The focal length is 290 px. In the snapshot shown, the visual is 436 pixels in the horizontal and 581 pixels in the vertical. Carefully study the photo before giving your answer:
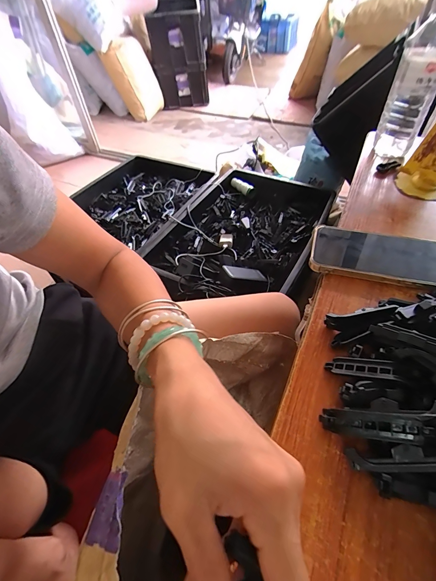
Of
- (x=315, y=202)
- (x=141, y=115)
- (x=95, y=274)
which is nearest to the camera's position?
(x=95, y=274)

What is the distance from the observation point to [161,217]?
39.23 inches

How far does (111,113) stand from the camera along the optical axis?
2446mm

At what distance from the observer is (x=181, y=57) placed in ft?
7.548

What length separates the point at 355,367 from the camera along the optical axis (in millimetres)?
253

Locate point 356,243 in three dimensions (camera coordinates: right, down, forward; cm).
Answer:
(17.7, -6.1, 36.0)

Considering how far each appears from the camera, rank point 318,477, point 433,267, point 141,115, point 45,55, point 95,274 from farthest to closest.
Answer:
point 141,115 > point 45,55 > point 433,267 > point 95,274 > point 318,477

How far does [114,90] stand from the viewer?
229.0 centimetres

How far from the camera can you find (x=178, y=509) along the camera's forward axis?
131 mm

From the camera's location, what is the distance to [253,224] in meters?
0.975

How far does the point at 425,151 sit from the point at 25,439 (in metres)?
0.642

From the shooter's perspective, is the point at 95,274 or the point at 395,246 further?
the point at 395,246

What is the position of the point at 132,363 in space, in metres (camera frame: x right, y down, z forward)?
(-0.067, 0.058, 0.234)

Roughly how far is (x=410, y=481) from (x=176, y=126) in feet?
8.411

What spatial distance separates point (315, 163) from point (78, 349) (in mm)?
1025

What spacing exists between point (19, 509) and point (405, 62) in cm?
75.1

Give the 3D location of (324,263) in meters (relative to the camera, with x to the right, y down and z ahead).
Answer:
(0.131, -0.034, 0.347)

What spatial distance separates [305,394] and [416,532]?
112mm

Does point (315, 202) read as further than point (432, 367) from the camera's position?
Yes

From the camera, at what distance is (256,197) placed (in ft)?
3.505

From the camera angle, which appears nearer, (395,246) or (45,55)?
(395,246)

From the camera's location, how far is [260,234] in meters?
0.927

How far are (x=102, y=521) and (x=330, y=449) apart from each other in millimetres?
189
